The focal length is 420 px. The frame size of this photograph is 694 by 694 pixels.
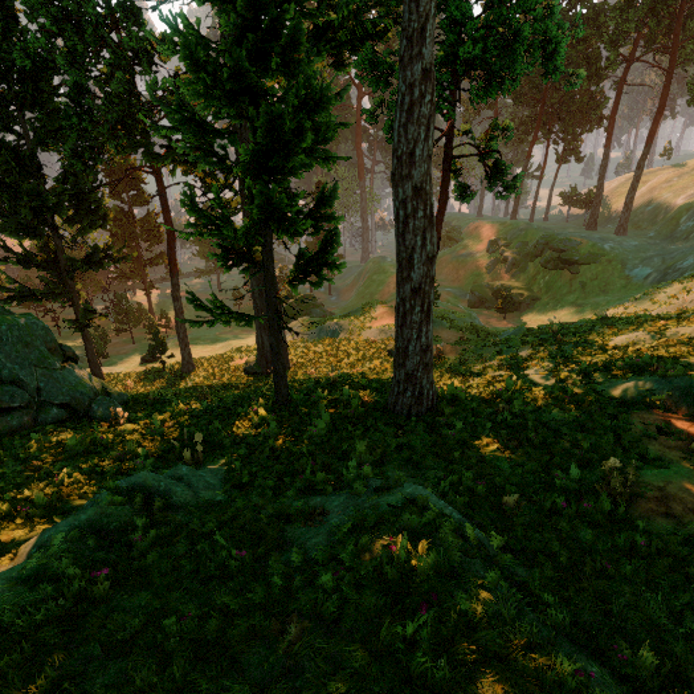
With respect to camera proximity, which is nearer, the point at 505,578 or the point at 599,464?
the point at 505,578

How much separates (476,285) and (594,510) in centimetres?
4635

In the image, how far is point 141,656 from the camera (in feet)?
12.2

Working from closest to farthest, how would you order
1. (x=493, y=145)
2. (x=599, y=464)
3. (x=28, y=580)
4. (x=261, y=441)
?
(x=28, y=580), (x=599, y=464), (x=261, y=441), (x=493, y=145)

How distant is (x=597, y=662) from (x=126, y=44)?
2912cm

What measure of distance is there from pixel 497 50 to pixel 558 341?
11.6 meters

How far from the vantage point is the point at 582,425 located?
30.3ft

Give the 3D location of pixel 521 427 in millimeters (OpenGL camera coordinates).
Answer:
(3818, -1780, -9110)

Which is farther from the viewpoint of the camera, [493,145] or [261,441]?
[493,145]

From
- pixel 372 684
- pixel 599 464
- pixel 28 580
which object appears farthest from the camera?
pixel 599 464

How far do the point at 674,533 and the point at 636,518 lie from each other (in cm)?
56

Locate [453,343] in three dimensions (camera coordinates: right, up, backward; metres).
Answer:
(7.05, 0.12, -27.90)

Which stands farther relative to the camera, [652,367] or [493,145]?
[493,145]

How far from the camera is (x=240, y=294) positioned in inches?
2419

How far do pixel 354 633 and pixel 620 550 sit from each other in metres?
4.12

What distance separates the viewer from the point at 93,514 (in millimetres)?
5582

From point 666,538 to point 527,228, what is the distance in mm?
53682

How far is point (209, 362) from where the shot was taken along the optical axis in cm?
3386

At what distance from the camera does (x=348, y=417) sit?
442 inches

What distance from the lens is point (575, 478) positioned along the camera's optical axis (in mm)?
7073

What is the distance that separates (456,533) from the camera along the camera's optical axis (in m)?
4.94

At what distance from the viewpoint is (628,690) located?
137 inches

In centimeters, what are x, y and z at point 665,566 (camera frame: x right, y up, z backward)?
(407, -281, -516)
